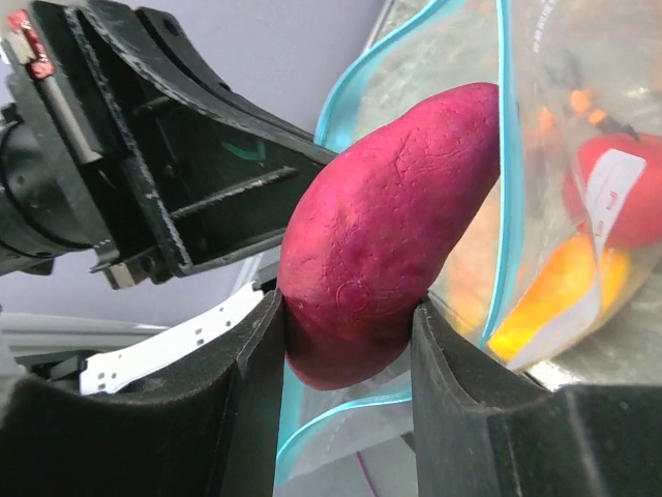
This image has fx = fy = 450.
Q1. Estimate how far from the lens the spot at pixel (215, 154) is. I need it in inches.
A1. Depth: 6.8 in.

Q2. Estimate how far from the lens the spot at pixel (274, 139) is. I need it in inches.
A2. Depth: 6.5 in.

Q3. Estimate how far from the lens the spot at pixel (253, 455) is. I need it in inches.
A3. Depth: 3.4 in.

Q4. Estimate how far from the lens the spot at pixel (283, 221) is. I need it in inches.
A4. Depth: 7.0 in.

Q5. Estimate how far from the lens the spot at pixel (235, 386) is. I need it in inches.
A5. Depth: 3.1 in.

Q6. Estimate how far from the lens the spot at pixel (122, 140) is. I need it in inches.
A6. Depth: 6.4 in.

